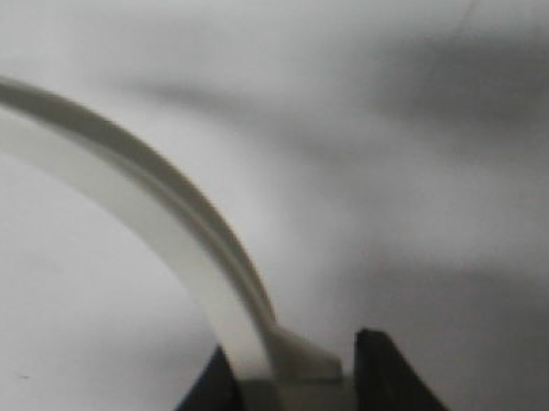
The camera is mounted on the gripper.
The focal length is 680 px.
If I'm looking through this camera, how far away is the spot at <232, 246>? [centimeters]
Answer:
10.4 cm
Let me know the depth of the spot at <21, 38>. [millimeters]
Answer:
168 mm
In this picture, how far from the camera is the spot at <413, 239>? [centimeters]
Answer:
16.5 cm
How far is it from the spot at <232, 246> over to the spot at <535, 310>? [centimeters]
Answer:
9.4 cm
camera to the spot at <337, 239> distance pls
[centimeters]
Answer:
16.7 cm
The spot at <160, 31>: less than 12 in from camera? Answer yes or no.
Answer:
Yes
